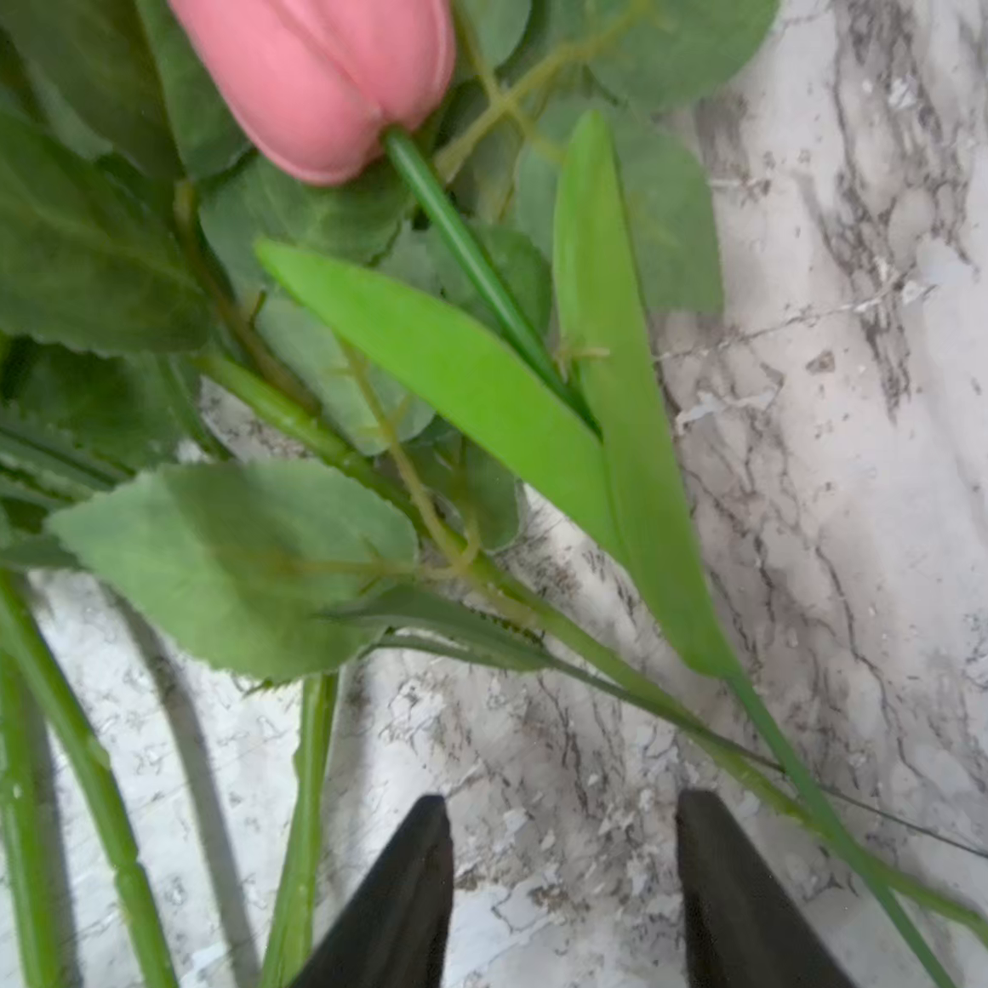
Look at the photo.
Please indicate whether the gripper jaws are to the right or left of the pink tulip bud near (289, 76) in the image.
Right

up or down in the image to move the gripper toward the pink tulip bud near (289, 76)?
Up

